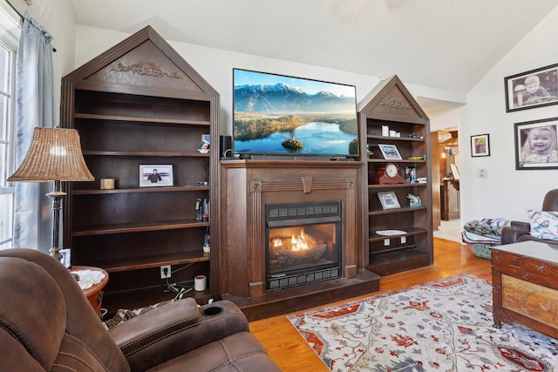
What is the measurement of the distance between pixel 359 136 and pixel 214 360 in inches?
110

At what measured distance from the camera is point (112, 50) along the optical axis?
2.12 m

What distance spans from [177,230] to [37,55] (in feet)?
5.54

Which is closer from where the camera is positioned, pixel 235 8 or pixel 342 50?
pixel 235 8

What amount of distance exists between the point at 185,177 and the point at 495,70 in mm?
5058

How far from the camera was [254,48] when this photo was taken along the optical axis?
114 inches

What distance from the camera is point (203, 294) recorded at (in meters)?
2.40

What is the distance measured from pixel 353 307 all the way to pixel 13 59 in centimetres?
317

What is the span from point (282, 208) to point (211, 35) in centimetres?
196

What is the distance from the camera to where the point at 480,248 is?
372 centimetres

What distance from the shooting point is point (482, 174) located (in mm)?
4352

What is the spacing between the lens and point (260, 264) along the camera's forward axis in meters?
2.38

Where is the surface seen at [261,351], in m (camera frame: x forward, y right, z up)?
(1.13, -0.08, -0.74)

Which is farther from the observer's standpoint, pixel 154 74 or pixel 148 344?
pixel 154 74

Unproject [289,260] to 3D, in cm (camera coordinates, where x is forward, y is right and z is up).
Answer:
(262, 11, -77)

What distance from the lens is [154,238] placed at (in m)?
2.52

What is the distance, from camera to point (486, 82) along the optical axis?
4270mm

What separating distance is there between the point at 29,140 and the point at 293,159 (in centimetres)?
204

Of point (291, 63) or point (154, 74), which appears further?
point (291, 63)

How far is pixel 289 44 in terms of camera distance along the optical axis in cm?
294

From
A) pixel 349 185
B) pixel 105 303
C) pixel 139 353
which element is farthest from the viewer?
pixel 349 185

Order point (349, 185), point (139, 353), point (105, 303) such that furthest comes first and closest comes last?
point (349, 185) → point (105, 303) → point (139, 353)

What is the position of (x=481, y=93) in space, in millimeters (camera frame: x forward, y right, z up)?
(4340, 3462, 1579)
